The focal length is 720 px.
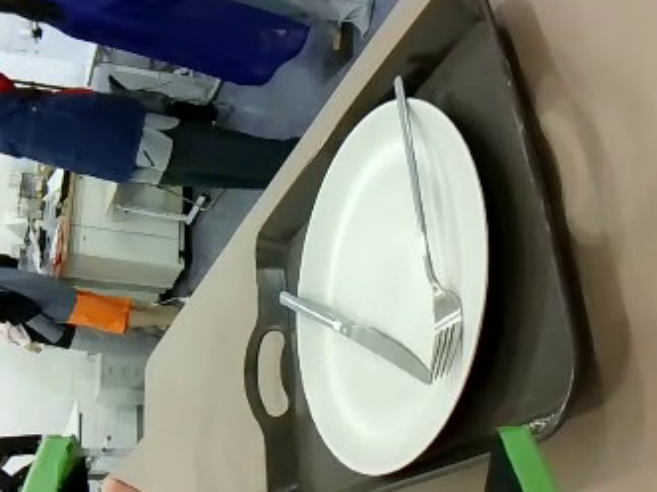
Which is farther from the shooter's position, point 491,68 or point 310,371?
point 310,371

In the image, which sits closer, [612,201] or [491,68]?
[612,201]

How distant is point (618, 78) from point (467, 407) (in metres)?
0.20

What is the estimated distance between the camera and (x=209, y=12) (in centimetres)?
216.9

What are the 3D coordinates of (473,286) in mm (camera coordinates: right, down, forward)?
(81, 23, 398)

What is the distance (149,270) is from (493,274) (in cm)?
453.9

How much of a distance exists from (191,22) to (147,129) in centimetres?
42.7

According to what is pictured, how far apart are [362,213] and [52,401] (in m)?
4.29

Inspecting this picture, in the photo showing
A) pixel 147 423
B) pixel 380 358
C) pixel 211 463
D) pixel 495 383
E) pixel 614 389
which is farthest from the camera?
pixel 147 423

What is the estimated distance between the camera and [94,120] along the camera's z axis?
2329mm

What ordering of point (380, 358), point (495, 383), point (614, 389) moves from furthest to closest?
point (380, 358)
point (495, 383)
point (614, 389)

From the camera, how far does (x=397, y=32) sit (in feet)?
1.85

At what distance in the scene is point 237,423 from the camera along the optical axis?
80.0cm

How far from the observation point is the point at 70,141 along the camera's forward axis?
2.32 m

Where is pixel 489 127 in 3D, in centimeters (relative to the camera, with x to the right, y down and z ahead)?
(9.8, -7.2, 42.6)

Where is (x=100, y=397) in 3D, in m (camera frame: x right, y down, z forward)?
(-1.481, 0.987, 4.457)

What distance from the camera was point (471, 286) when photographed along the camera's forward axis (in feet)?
1.30

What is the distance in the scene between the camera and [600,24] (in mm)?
352

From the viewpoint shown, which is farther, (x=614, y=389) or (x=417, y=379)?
(x=417, y=379)

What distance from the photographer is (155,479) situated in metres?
1.14

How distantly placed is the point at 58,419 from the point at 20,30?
2433mm

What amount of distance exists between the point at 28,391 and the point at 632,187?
453.4 centimetres

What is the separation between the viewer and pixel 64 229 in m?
4.44
